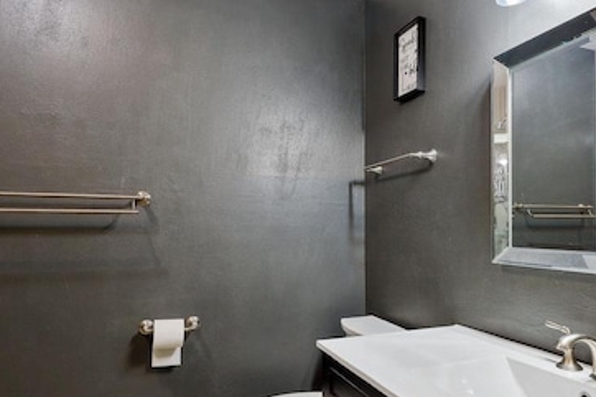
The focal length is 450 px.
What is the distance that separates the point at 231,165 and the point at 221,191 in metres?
0.13

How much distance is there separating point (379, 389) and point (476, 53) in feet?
3.77

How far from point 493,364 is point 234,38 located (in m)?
1.76

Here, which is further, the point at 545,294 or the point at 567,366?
the point at 545,294

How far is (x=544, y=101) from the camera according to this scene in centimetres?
124

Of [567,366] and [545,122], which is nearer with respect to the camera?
[567,366]

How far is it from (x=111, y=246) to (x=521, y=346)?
5.24 feet

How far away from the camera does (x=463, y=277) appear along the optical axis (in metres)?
1.51

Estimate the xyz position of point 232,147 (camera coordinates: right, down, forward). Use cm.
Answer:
(-29, -23, 211)

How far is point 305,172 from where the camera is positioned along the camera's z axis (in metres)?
2.20

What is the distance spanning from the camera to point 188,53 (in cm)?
208

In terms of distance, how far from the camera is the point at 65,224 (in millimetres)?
1887

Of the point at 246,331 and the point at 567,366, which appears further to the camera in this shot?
the point at 246,331

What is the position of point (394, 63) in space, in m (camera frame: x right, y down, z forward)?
(0.44, -0.61, 2.01)

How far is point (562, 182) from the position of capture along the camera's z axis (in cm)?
117

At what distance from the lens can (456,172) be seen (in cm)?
159

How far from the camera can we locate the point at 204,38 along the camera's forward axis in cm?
210

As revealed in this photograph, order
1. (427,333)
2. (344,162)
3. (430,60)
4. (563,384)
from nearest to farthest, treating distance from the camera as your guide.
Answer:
(563,384)
(427,333)
(430,60)
(344,162)

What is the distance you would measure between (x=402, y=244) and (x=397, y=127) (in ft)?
1.74

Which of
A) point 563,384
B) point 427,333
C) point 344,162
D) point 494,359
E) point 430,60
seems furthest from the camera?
point 344,162

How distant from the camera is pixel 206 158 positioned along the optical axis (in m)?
2.06

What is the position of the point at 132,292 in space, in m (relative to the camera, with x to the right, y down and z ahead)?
(-0.69, 0.40, 1.94)

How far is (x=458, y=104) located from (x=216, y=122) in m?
1.07
